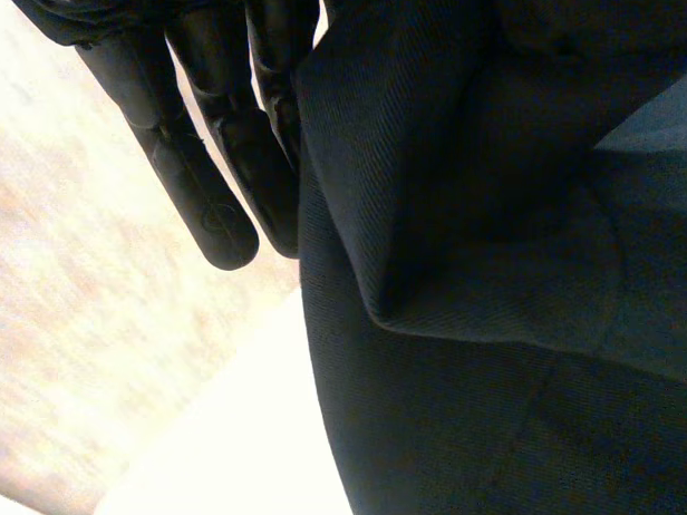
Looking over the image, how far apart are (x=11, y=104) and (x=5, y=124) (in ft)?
0.090

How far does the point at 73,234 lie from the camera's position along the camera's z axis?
2.027ft

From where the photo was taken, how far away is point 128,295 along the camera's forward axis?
663 millimetres

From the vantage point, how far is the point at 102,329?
653 mm

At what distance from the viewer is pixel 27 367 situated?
616mm

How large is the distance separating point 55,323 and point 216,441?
28.8 centimetres

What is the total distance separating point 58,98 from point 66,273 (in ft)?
0.788

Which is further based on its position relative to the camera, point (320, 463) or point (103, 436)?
point (103, 436)

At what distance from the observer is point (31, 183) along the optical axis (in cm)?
58.7

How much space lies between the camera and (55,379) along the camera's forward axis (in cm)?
63.4

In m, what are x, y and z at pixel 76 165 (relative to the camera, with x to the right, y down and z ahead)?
(-0.373, -0.128, 0.608)

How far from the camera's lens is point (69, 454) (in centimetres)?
65.8

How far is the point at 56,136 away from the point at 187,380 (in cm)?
41.4

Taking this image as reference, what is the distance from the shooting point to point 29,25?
1.842 ft

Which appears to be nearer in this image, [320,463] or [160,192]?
[320,463]

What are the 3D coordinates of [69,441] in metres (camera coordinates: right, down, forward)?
(-0.414, 0.280, 0.655)
